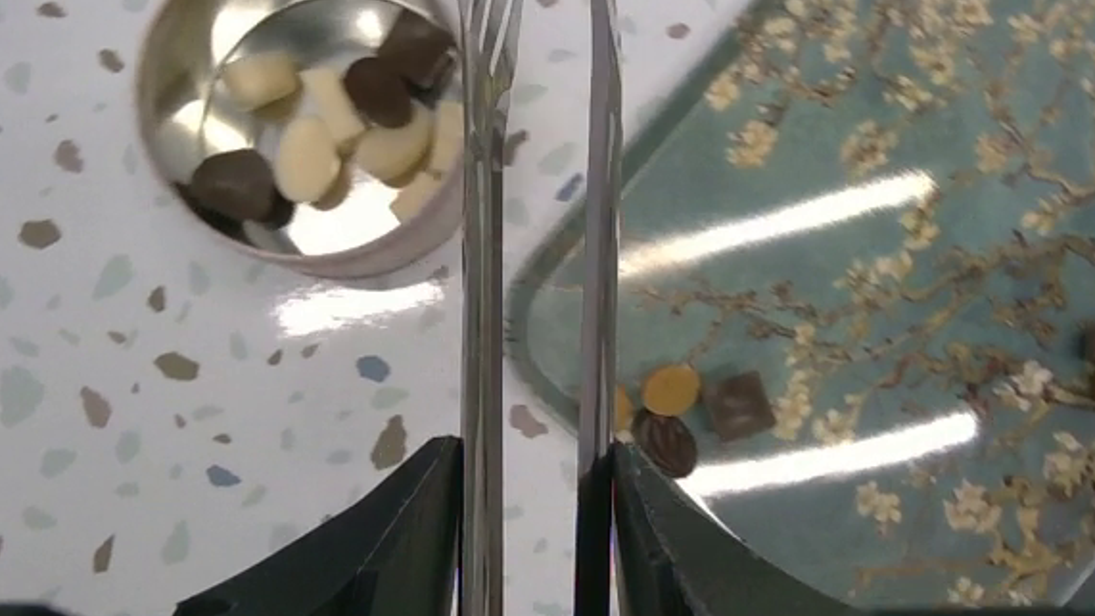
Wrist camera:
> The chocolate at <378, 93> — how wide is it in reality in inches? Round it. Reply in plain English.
1 inch or so.
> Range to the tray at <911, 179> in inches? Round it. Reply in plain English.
The camera is 14 inches from the tray at <911, 179>.
